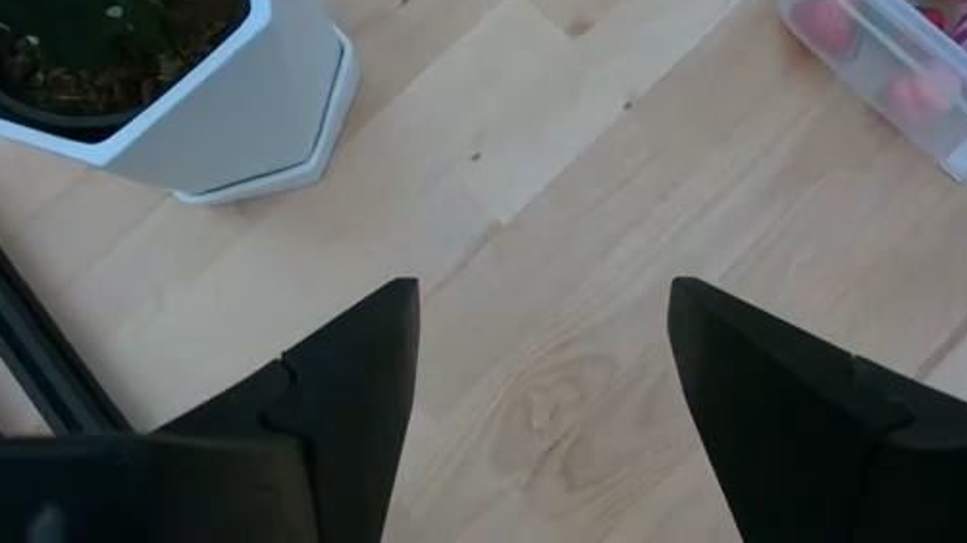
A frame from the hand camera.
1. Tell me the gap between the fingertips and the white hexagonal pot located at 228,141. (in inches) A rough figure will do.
8 inches
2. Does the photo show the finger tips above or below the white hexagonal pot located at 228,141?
below
